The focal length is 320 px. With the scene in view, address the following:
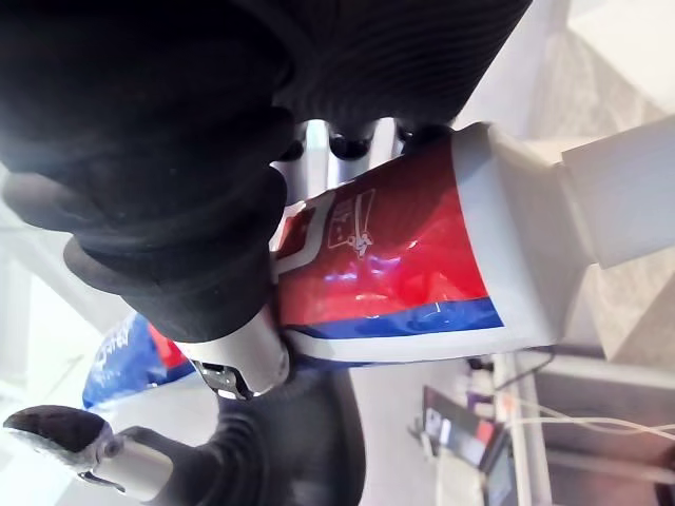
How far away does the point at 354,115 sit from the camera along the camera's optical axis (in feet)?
0.236

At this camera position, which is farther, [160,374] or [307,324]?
[160,374]

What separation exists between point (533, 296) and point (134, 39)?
0.244 feet

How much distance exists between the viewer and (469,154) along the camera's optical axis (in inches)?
2.53

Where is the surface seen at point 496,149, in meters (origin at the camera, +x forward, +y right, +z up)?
(0.063, 0.033, 0.023)

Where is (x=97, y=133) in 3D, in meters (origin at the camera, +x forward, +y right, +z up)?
(0.038, -0.028, 0.016)

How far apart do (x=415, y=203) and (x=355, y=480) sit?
0.113 m

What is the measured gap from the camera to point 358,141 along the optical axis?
0.367 ft

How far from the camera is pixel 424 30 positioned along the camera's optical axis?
5.0 centimetres

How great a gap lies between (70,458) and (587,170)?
16.6cm

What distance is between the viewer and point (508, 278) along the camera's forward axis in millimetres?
61

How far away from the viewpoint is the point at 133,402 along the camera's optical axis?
132mm

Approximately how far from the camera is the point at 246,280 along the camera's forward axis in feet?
0.221

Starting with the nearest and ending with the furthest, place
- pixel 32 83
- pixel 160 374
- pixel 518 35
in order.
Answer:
pixel 32 83
pixel 160 374
pixel 518 35

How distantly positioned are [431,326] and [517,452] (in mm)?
883

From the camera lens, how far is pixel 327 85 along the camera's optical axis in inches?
2.40

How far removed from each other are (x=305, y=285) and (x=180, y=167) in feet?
0.150

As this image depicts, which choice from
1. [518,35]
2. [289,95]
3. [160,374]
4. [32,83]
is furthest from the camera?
[518,35]

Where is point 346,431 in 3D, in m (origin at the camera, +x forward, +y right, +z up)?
(0.121, 0.006, -0.064)

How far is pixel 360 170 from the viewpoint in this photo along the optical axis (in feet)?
0.420

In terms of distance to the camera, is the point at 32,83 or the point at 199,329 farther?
the point at 199,329

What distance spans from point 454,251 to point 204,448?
0.395ft

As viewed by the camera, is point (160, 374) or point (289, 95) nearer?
point (289, 95)
